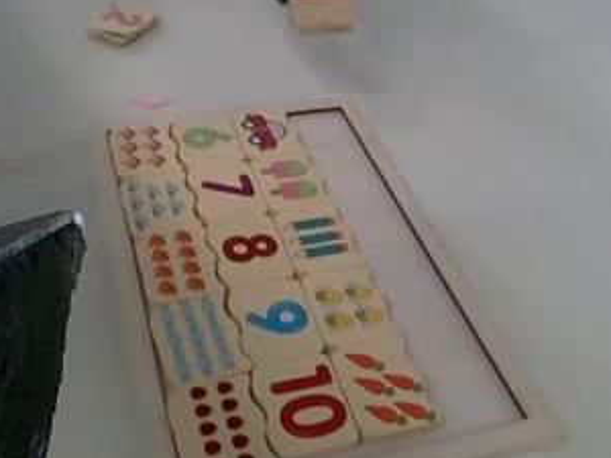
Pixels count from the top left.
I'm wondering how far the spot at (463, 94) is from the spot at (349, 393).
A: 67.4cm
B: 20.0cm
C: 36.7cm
B
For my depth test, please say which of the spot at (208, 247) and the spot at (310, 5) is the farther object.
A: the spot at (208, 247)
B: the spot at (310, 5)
B
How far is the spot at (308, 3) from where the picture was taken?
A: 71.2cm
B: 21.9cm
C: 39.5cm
C
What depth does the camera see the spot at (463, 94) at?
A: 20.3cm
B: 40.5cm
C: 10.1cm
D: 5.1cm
B
